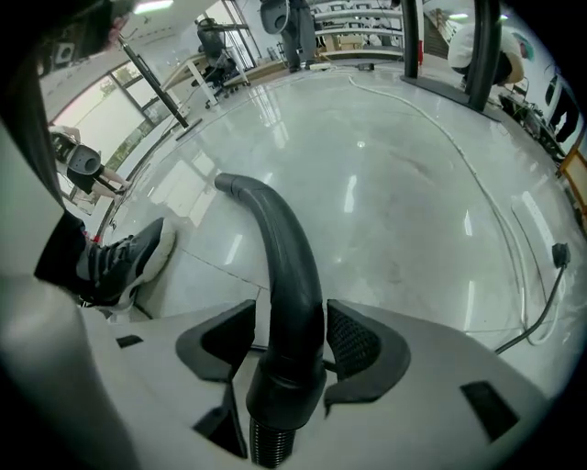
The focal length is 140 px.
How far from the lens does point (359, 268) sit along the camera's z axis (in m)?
0.126

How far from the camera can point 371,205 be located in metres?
0.147

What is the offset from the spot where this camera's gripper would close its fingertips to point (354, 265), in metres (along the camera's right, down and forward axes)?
(0.070, -0.021, 0.022)

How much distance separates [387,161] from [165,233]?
0.365 m

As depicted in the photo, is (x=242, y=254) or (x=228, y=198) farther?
(x=228, y=198)

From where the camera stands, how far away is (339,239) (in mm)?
144

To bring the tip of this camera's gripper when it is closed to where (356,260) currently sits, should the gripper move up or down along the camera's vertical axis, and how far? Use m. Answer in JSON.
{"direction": "up", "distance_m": 0.026}

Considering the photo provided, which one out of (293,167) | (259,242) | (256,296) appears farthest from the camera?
(293,167)

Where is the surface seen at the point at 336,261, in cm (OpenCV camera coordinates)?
(4.6, 2.9, 13.6)

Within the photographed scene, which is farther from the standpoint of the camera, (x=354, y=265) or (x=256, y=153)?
(x=256, y=153)

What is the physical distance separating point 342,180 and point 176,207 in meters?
0.355

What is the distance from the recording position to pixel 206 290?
0.165 m

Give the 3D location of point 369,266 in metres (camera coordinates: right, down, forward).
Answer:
(0.076, 0.033, 0.123)

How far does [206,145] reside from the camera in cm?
39.4

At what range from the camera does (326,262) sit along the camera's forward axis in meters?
0.139

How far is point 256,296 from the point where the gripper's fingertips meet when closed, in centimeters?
4.9

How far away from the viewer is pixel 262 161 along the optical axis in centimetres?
24.9

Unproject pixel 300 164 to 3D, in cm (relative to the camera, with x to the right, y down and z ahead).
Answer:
(1.5, -11.1, 21.2)

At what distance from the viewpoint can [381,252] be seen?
0.407 feet

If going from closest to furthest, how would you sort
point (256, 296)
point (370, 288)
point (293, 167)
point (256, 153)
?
point (370, 288), point (256, 296), point (293, 167), point (256, 153)

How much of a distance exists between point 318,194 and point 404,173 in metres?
0.123

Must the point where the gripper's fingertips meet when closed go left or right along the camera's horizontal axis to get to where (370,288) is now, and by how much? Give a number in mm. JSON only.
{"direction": "right", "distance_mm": 81}

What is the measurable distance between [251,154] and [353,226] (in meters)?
0.256

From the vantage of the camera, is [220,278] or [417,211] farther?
[220,278]

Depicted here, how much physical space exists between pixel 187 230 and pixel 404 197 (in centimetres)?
34.3

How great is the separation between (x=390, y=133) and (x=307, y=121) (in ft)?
0.612

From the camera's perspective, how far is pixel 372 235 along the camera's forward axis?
0.134m
